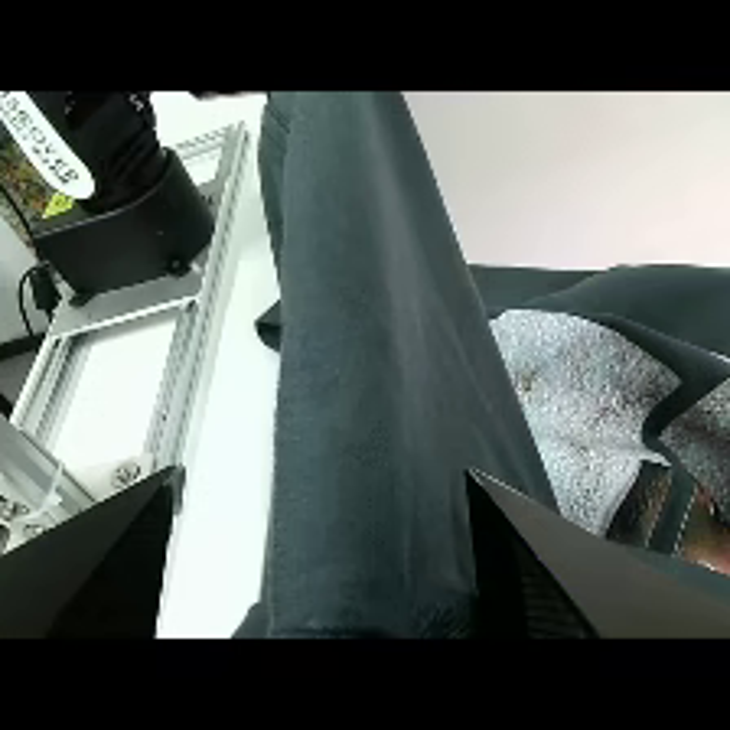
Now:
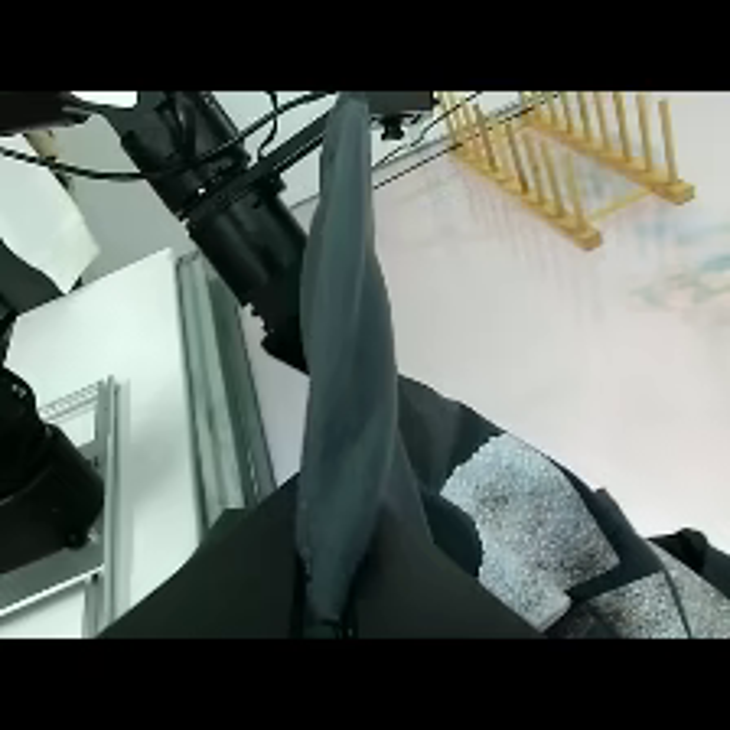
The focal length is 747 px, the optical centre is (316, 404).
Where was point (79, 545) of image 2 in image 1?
[181, 274]
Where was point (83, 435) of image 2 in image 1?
[206, 175]
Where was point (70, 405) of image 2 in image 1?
[198, 148]
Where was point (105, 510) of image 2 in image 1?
[212, 247]
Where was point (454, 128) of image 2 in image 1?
out of view
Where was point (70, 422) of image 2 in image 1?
[195, 164]
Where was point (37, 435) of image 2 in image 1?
[151, 153]
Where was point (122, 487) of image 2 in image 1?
[232, 228]
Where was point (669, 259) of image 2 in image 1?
out of view
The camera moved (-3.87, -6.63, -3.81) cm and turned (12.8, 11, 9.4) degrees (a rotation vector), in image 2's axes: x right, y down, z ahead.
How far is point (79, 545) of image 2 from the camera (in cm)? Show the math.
Match in image 1: (181, 274)
Lens distortion: small
Without the rotation = (181, 274) rotated by (-12.8, -11, -9.4) degrees = (21, 476)
Parallax in y = 476 - 545 = -69 px
Pixels from centre = 476 - 404 = 72 px
Depth = (focal length * move down - pixels from centre * move ahead) / parallax = (747 * (-6.63) - 72 * (-3.81)) / (-69) = (-4952.61 - (-274.32)) / (-69) = -4678.29 / (-69) = 67.8 cm
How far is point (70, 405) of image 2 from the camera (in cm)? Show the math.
Match in image 1: (198, 148)
Lens distortion: small
Without the rotation = (198, 148) rotated by (-12.8, -11, -9.4) degrees = (26, 349)
Parallax in y = 349 - 405 = -56 px
Pixels from centre = 349 - 404 = -55 px
Depth = (focal length * move down - pixels from centre * move ahead) / parallax = (747 * (-6.63) - (-55) * (-3.81)) / (-56) = (-4952.61 - 209.55) / (-56) = -5162.16 / (-56) = 92.2 cm
